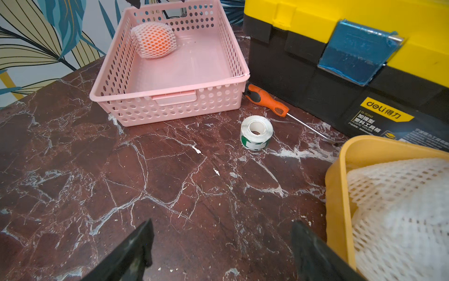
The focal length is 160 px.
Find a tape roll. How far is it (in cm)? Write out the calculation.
Location: (255, 142)
Endpoints: (255, 150), (258, 115)
Apparent size = √((258 − 255)² + (150 − 115)²) = 35 px
Physical size ≈ 5.8 cm
Distance = focal length × physical size / apparent size = 160 × 5.8 / 35 = 26.5 cm
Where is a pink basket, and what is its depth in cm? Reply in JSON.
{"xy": [161, 101], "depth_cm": 26.0}
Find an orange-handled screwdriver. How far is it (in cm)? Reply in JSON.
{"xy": [258, 96], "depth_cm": 31.3}
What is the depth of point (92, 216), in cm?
23.0
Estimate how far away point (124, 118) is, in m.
0.275
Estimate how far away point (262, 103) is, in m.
0.315
